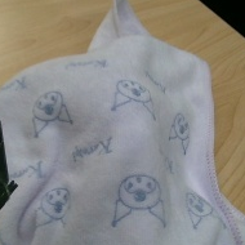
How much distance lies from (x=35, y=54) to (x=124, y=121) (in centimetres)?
14.7

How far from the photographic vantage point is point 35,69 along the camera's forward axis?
0.182m

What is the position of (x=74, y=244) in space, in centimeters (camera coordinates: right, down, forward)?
(-2.3, 5.8, 13.1)

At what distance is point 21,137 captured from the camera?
17.0 centimetres

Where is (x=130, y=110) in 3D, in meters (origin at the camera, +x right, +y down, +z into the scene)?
(0.005, -0.007, 0.156)

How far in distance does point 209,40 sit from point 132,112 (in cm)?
22.6

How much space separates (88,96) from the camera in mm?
162

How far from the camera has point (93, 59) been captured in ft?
0.592

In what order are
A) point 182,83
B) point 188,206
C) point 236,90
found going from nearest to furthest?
point 188,206 < point 182,83 < point 236,90

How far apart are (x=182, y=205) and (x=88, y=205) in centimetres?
5.5

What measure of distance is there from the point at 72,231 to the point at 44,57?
174 mm

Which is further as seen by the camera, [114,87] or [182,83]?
[182,83]

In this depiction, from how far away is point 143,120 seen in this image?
0.514ft

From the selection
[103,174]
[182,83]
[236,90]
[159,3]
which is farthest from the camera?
[159,3]

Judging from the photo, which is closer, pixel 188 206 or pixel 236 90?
pixel 188 206

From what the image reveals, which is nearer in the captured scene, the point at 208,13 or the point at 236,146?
the point at 236,146

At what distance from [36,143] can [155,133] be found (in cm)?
7.0

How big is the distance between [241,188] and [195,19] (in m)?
0.224

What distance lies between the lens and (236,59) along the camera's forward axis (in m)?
0.328

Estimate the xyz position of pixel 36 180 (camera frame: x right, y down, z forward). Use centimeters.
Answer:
(-4.8, 3.2, 15.5)

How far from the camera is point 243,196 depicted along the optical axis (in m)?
0.221

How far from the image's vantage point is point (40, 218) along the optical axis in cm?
14.5

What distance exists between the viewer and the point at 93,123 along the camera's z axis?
156mm
